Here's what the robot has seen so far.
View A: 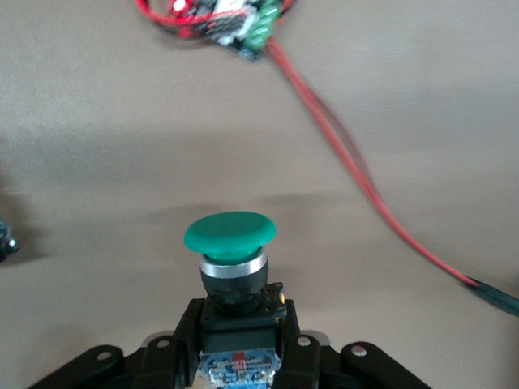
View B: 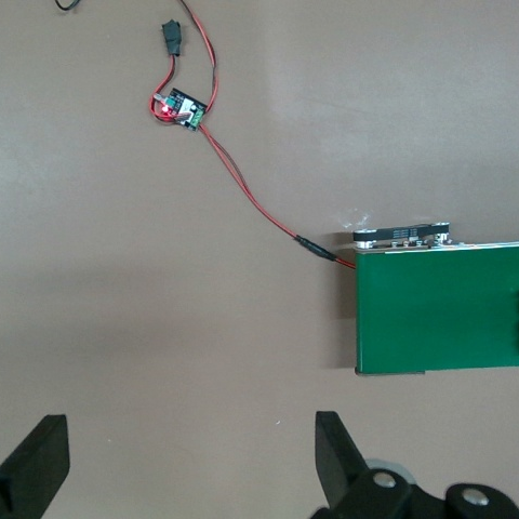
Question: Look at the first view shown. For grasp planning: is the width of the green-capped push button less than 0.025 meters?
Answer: No

